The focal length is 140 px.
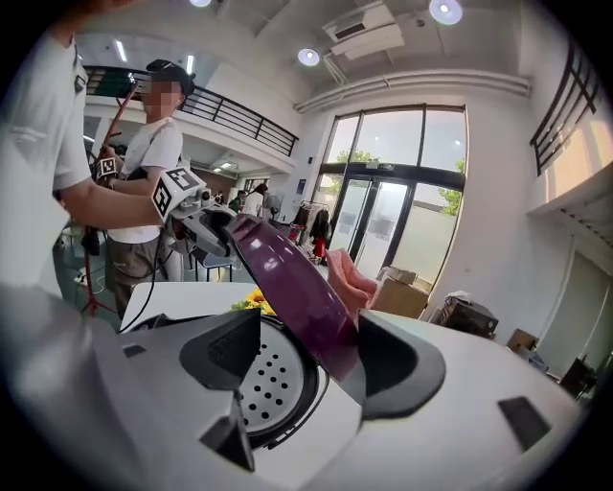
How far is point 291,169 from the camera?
4585mm

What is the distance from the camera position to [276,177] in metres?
5.149

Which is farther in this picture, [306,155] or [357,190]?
[306,155]

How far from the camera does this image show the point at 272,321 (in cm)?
32.8

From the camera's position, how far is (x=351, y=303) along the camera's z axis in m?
1.448

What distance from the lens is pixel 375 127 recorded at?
297.0 centimetres

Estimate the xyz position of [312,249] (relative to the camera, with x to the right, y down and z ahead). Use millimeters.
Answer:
(124, 243, 3602)

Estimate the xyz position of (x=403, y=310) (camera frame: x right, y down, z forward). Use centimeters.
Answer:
(108.6, 79.4, 137.6)

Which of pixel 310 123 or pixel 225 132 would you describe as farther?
pixel 310 123

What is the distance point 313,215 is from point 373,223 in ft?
4.579

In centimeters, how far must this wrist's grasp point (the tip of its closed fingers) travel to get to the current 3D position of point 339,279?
153.3

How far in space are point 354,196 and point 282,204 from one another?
8.154 feet

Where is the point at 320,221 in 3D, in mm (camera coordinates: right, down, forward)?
(300, -452, 3413)

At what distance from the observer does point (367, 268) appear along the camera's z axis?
3.026m

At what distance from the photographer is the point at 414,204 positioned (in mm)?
2426

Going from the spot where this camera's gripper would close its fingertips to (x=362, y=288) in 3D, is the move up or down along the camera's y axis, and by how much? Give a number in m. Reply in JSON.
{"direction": "down", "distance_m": 0.612}

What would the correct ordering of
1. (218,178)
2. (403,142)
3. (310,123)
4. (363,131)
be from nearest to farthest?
(403,142) → (363,131) → (310,123) → (218,178)

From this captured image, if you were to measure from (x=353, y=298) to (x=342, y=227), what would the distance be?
92.34 inches

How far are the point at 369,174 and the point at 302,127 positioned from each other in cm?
320.2

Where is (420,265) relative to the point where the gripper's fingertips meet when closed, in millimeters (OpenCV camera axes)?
(2113, 415, 2178)

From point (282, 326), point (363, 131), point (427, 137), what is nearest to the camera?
point (282, 326)

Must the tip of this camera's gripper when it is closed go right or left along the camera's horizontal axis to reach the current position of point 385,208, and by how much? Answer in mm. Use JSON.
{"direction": "right", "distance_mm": 1651}

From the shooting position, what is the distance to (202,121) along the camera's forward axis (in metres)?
2.417

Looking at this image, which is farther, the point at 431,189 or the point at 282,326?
the point at 431,189

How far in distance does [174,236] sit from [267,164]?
4642 millimetres

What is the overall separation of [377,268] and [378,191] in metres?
1.682

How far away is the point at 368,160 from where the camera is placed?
3.126 meters
